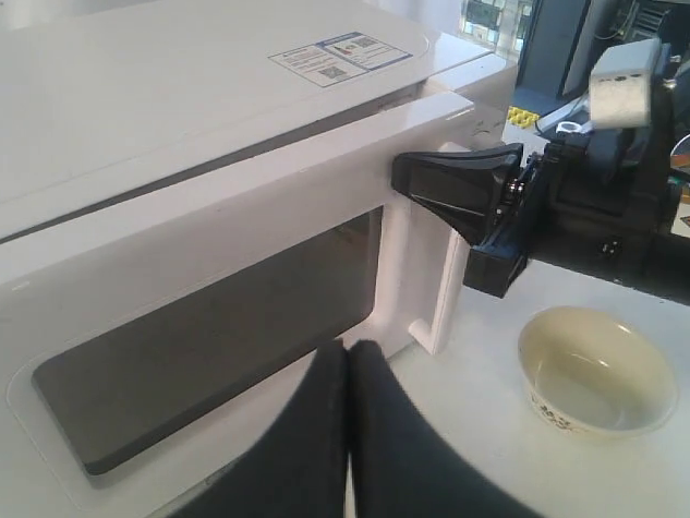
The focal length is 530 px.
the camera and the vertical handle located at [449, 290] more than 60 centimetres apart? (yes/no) No.
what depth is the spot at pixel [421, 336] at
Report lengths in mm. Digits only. 488
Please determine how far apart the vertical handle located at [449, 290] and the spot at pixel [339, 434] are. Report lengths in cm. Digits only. 37.4
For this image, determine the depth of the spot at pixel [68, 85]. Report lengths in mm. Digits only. 358
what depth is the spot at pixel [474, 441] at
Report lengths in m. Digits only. 0.452
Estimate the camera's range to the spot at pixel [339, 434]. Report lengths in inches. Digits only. 3.3
